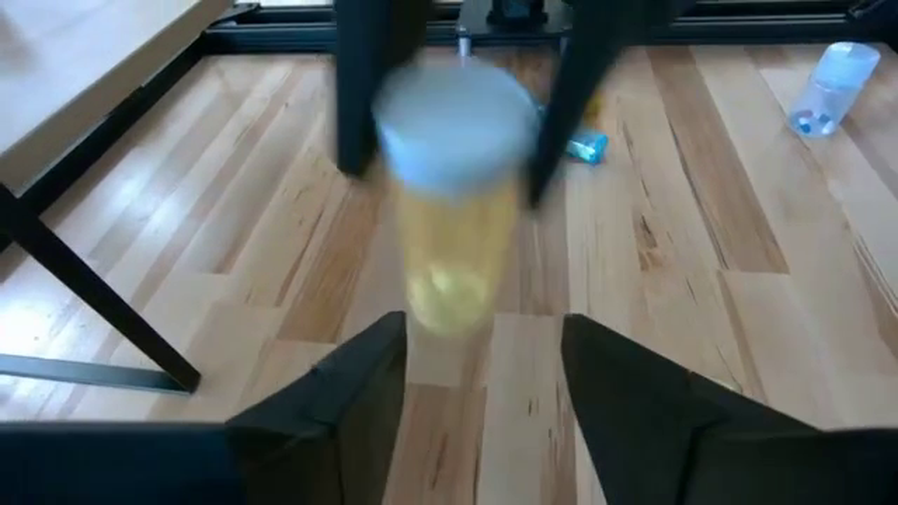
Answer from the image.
Judging by the image, how wide do you think the bottle at pixel [849, 61] is?
Answer: 34 millimetres
distance from camera to the bottle at pixel [849, 61]?
Answer: 316 millimetres
